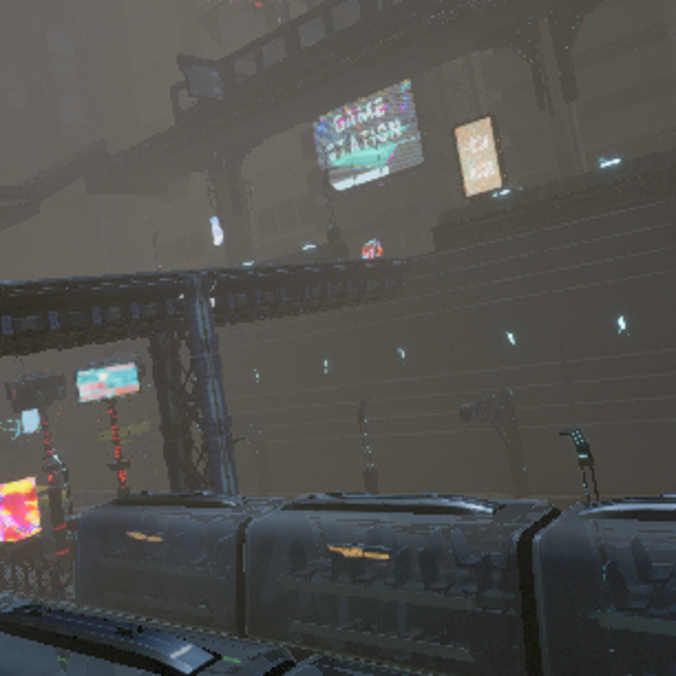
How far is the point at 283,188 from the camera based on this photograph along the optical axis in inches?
2501

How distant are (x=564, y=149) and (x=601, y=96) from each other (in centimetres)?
1001

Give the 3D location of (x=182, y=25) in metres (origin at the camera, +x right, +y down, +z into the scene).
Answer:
(-15.34, -31.53, 70.68)

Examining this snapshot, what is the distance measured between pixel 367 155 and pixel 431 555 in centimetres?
3902

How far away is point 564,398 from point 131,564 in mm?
18450

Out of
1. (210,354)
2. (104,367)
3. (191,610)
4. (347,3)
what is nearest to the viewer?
(191,610)

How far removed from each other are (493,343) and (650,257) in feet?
28.8

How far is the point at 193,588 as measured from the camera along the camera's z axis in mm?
23683

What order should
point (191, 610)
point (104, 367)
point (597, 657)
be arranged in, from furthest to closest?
point (104, 367), point (191, 610), point (597, 657)

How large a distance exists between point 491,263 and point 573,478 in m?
10.4

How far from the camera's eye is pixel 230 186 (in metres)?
50.6

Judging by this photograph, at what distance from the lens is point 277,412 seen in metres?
44.4

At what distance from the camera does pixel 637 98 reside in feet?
124

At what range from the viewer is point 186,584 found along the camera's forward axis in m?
24.1

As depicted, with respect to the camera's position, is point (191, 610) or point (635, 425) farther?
point (635, 425)

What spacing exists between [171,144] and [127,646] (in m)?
43.3

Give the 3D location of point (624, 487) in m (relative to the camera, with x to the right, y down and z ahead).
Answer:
(12.40, 6.36, 29.90)

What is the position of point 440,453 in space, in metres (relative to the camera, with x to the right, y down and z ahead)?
(5.41, 5.76, 36.54)

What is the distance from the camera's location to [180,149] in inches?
1960

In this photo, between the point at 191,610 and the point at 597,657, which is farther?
the point at 191,610

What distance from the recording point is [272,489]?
149 feet

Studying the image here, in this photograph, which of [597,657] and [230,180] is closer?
[597,657]

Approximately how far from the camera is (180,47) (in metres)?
71.4
